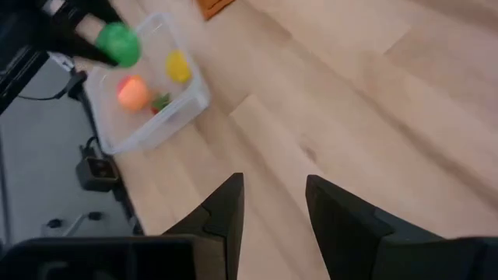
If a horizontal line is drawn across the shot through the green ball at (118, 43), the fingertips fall below it.
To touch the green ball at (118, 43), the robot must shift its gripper 15.4 cm to the left, 6.1 cm up and 20.5 cm forward.
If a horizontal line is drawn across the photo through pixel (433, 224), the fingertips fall above it.
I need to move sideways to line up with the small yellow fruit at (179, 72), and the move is 10.8 cm to the left.
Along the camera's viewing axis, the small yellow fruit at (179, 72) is 36.2 cm out.
